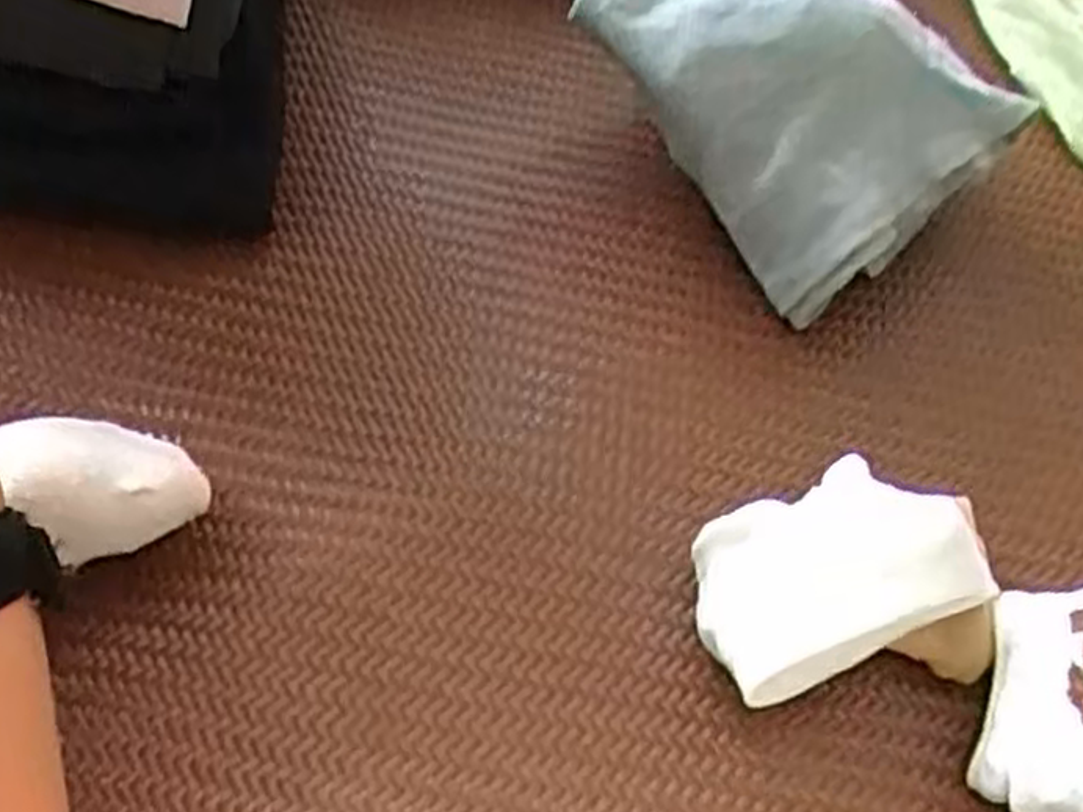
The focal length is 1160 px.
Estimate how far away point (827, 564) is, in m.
0.38
